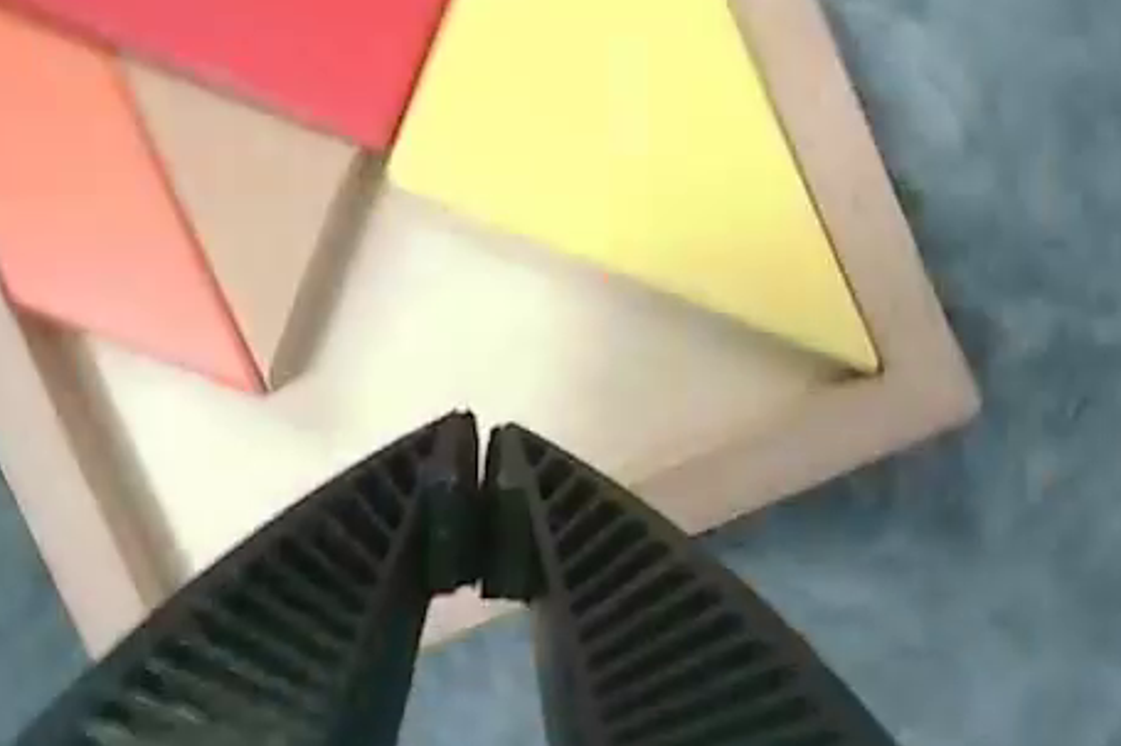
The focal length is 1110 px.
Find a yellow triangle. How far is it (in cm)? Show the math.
Position in the image: (592, 119)
Edges: (393, 163), (736, 25)
Apparent span = √((736 − 393)² + (163 − 25)²) = 370 px
Actual span ≈ 4.7 cm
Depth = focal length × actual span / apparent span = 1110 × 4.7 / 370 = 14.1 cm
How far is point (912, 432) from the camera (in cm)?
14.7
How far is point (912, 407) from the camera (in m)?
0.15
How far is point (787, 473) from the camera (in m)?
0.15
